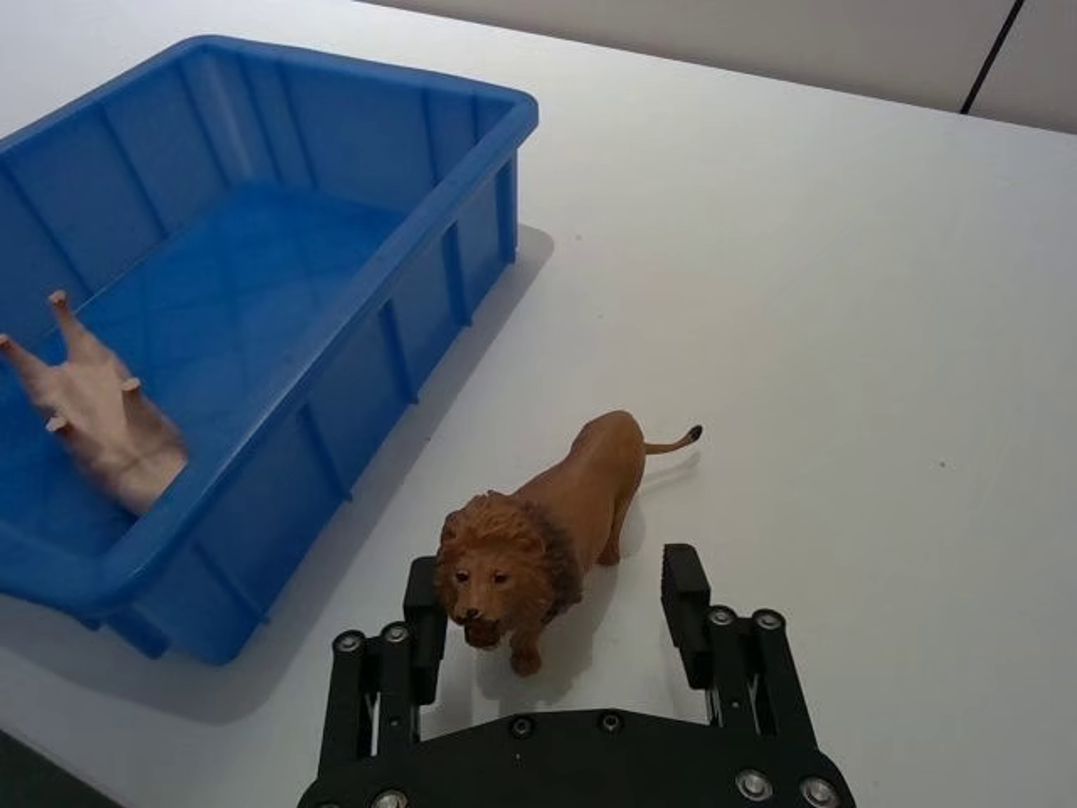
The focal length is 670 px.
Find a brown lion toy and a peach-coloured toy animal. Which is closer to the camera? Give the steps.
Brown lion toy: pixel (517, 554), depth ≈ 14.3 cm
Peach-coloured toy animal: pixel (118, 436), depth ≈ 20.4 cm
Comparison: 14.3 < 20.4
Closer: brown lion toy
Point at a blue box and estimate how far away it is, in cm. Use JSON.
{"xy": [278, 226], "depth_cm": 33.0}
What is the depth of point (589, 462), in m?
0.180
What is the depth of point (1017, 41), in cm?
38.9
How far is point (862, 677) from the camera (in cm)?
19.2
